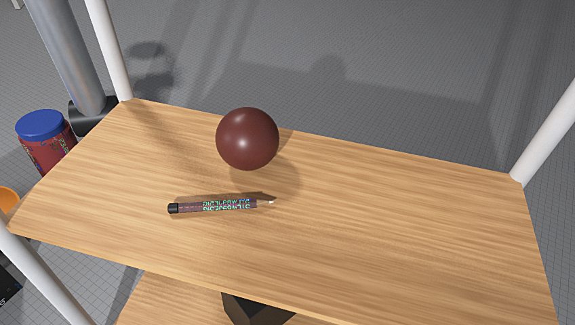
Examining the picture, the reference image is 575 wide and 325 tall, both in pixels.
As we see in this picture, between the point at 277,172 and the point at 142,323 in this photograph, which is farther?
the point at 142,323

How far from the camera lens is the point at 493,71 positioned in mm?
1023

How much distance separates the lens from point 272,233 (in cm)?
28.9

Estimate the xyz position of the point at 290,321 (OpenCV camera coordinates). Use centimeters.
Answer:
(0.4, 21.8, 50.1)

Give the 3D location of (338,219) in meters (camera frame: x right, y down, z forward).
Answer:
(0.042, 0.047, 0.302)

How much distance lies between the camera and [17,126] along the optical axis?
0.562 meters

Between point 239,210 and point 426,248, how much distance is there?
152 mm

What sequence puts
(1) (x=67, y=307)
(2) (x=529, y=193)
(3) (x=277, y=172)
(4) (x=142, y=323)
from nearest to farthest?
1. (3) (x=277, y=172)
2. (1) (x=67, y=307)
3. (4) (x=142, y=323)
4. (2) (x=529, y=193)

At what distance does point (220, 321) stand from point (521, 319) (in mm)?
368

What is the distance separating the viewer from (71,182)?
317 millimetres

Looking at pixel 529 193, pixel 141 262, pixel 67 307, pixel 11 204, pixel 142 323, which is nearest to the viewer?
pixel 141 262

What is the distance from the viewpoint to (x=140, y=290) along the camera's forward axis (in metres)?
0.523

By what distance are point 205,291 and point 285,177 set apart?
284 millimetres

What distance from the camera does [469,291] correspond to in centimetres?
26.2

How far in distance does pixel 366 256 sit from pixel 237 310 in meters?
0.221

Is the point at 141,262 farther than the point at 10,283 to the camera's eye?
No

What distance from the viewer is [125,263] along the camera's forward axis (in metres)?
0.272

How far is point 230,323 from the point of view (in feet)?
1.624

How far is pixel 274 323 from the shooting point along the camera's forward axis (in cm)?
47.0

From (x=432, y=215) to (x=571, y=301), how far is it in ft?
1.382

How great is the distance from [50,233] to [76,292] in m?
0.304

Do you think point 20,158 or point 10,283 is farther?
point 20,158

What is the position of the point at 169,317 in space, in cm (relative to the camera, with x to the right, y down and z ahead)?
(-16.1, 21.1, 49.8)
